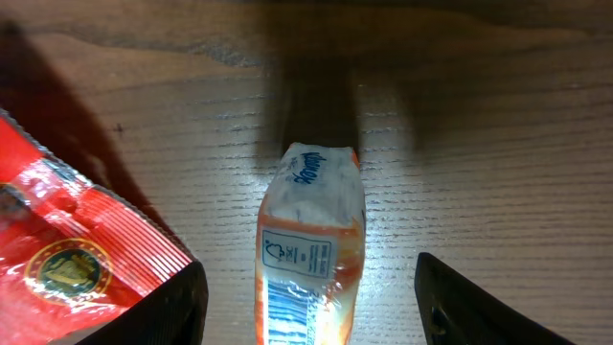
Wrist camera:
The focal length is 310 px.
1. Can you tell me which is farther away, point (22,61) or point (273,315)?
point (22,61)
2. How far away does point (463,292) sit from the point where this was shot (inches)?
2.7
3. between point (186,313) and point (98,196) which is further from camera
point (98,196)
4. Please tell me the depth of point (448,173) as seen from the camera. [inches]
4.5
